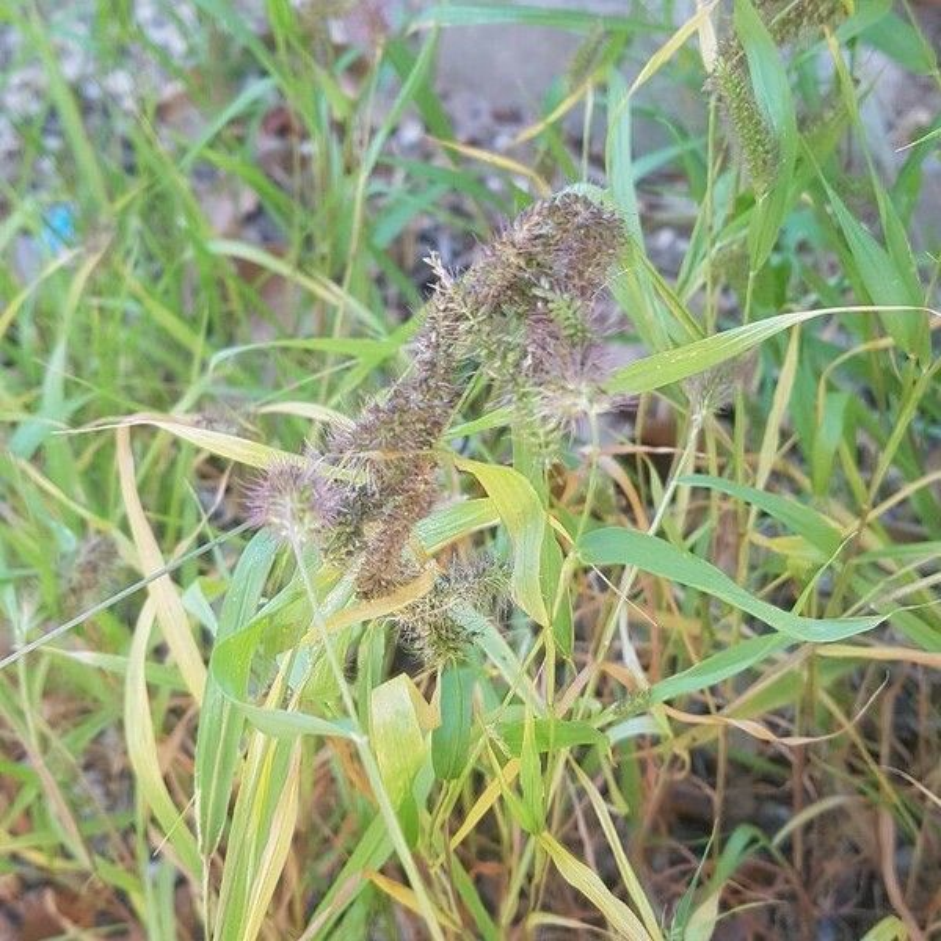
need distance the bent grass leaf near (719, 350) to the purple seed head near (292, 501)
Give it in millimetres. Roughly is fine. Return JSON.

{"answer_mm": 125}

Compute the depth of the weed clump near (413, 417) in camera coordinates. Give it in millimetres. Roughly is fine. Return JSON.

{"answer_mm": 492}

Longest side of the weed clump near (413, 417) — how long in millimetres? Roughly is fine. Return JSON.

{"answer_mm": 107}

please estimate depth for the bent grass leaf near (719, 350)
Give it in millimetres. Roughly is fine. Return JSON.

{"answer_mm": 534}

